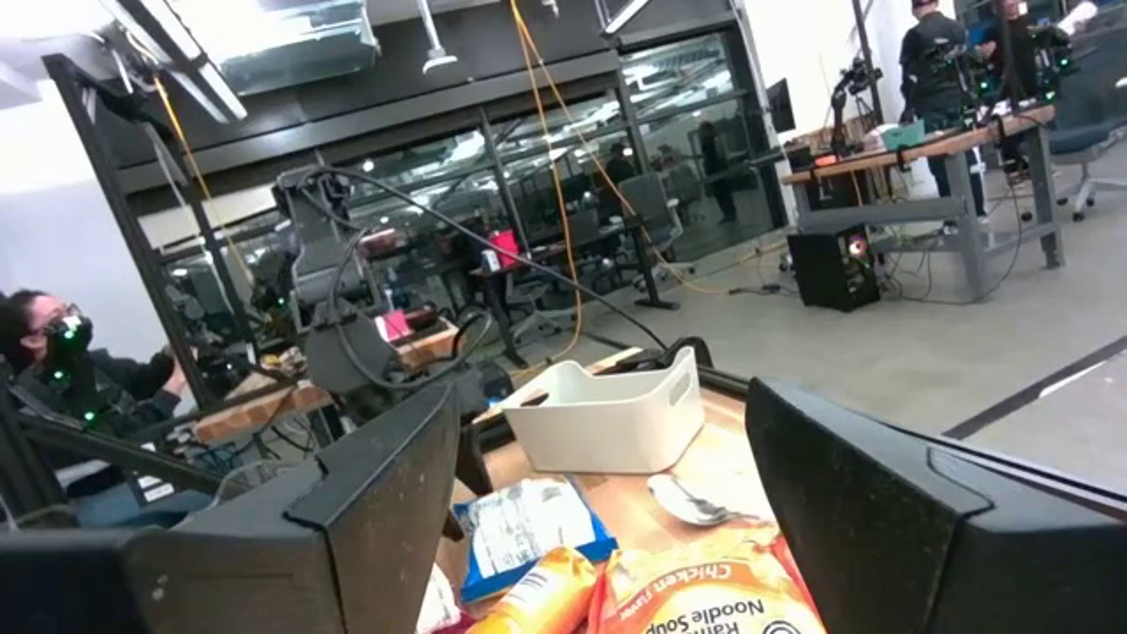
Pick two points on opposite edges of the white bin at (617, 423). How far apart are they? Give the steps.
Real span: about 20.1 cm
Edges: (511, 427), (701, 407)
Apparent span = sqrt((701 - 511)^2 + (427 - 407)^2) = 191 px
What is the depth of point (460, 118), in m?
4.45
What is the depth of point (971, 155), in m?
2.90
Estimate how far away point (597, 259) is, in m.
4.87
